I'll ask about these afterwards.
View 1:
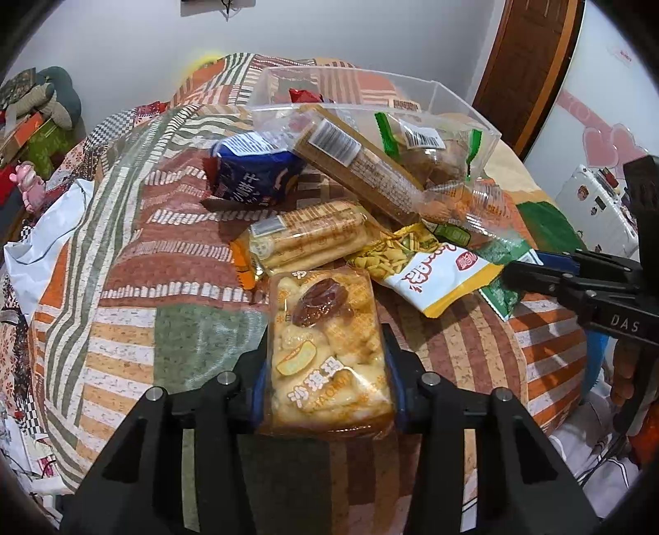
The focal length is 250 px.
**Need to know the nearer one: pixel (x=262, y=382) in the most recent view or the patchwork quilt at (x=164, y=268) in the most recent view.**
Pixel (x=262, y=382) in the most recent view.

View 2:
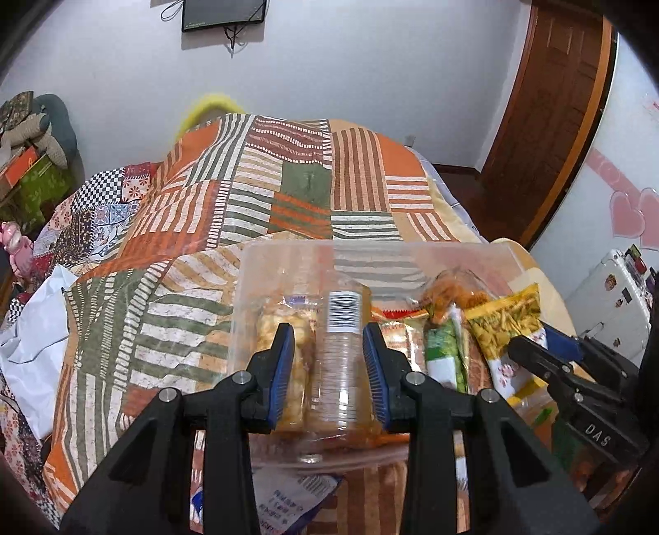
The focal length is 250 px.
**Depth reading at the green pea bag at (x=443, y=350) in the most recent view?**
0.148 m.

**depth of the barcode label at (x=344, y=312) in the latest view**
0.170 m.

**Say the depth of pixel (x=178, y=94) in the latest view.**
0.897 m.

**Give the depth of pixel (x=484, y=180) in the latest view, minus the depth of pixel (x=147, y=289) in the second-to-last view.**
1.736 m.

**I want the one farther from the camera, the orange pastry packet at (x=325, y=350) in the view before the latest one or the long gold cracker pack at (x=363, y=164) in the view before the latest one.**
The long gold cracker pack.

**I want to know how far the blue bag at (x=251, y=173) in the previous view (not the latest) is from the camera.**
0.153 m.

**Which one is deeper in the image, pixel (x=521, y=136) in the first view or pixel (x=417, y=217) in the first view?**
Pixel (x=521, y=136) in the first view.

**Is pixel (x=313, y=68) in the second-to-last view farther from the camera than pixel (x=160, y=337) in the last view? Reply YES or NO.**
YES.

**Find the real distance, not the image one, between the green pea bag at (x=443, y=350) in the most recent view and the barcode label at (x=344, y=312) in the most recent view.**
0.072 m.

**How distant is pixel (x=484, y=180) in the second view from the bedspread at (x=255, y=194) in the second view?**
2.208 m.

